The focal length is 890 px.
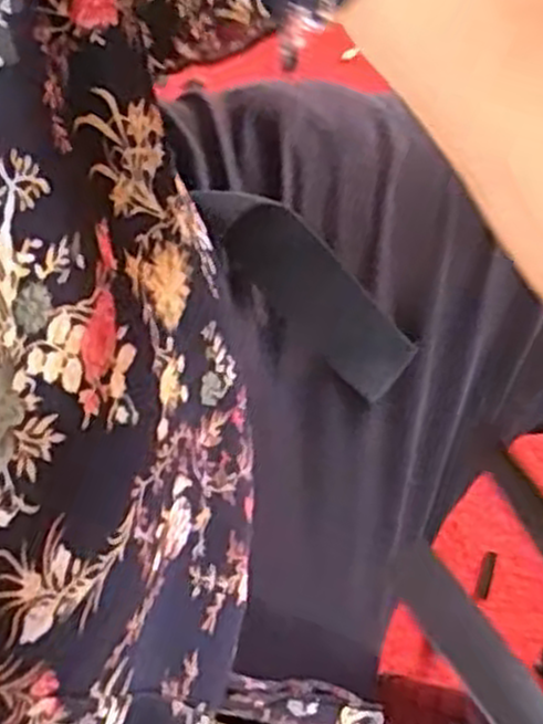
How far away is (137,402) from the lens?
8.66 inches

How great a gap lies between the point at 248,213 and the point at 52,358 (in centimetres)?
15.0

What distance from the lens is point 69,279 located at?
0.186m

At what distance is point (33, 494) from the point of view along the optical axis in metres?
0.193

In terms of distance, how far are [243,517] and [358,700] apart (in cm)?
13.4

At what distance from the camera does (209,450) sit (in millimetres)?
257

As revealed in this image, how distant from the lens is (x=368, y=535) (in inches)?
14.75

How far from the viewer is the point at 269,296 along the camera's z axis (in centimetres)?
35.2

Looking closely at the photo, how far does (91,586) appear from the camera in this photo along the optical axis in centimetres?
21.4

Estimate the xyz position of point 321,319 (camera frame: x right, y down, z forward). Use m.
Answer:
(0.020, -0.018, 0.359)

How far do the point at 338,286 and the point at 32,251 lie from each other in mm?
193

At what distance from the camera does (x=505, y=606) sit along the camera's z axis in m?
0.746

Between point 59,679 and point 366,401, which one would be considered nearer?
point 59,679

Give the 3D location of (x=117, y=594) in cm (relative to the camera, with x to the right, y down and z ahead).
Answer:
(-3.7, 5.6, 22.5)

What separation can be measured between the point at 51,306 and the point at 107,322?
0.064 ft

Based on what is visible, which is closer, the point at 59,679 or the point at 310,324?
the point at 59,679

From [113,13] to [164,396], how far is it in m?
0.094

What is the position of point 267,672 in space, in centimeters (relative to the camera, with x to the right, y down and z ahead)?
(-0.1, 10.9, 32.5)

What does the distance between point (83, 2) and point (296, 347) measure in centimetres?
19.3

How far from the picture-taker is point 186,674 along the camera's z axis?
0.266 meters
